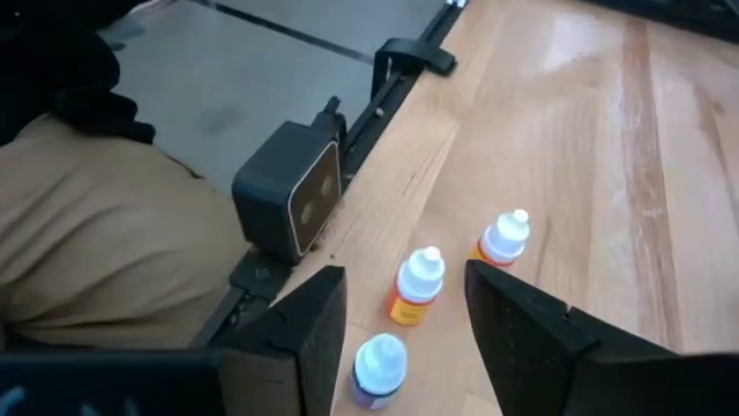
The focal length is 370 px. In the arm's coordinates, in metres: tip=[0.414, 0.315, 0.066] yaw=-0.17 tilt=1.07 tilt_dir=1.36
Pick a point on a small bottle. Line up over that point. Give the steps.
Small bottle: pixel (419, 282)
Going straight down, the gripper lands at: (385, 353)
Gap right in the picture ≈ 0.010 m
Gap up in the picture ≈ 0.015 m
Picture right, in the arm's axes = (cos(yaw), sin(yaw)) = (cos(-0.17), sin(-0.17)) = (0.986, -0.169)
Picture up, in the arm's axes = (-sin(yaw), cos(yaw)) = (0.169, 0.986)
Move = gap right · picture right + gap up · picture up = 0.010 · (0.986, -0.169) + 0.015 · (0.169, 0.986) = (0.012, 0.013) m
Target = tip + move = (0.414, 0.315) + (0.012, 0.013) = (0.426, 0.328) m
Distance to move = √(0.012² + 0.013²) = 0.018 m
Lined up already (within 0.02 m)? 0.018 < 0.02, so yes
